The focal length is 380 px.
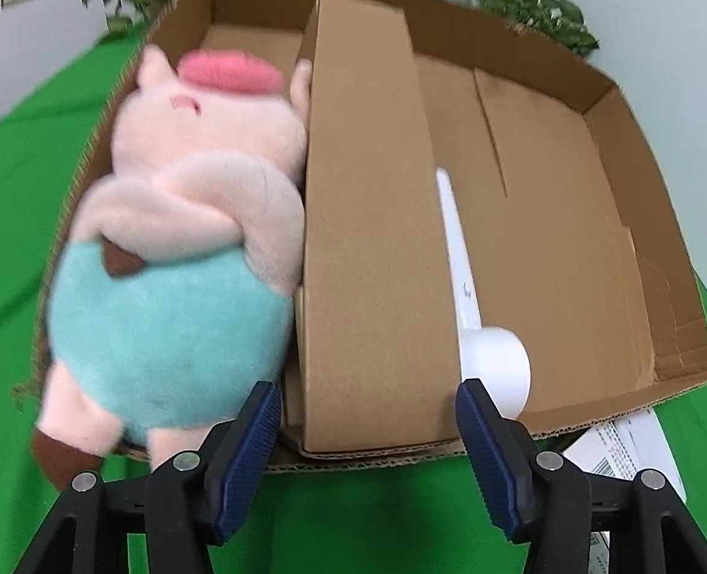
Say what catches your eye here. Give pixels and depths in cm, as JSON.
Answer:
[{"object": "shallow cardboard box", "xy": [666, 231], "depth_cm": 28.1}, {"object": "white hair dryer", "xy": [494, 362], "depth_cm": 17.8}, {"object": "upright cardboard divider", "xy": [368, 207], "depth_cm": 15.2}, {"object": "pink pig plush", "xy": [173, 237], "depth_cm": 11.4}]

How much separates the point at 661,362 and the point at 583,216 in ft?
0.571

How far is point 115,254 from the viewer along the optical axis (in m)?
0.110

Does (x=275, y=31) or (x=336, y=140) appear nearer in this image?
(x=336, y=140)

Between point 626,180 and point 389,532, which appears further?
point 626,180

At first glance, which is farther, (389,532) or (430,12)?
(430,12)

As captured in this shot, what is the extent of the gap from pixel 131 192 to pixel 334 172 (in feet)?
0.268

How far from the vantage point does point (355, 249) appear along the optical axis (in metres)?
0.143

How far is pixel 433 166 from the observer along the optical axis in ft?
0.569

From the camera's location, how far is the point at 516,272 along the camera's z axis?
0.270 metres

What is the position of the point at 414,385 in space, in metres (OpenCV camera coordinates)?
(0.022, 0.037, 0.136)

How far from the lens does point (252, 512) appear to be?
16.5 cm

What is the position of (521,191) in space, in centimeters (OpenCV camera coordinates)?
(15.0, -8.6, 30.4)

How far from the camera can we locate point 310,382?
4.87 inches

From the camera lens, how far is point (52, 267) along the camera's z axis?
0.369 ft

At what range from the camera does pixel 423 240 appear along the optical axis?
6.16 inches

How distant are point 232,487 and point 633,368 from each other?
358 mm

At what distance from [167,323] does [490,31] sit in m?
0.389
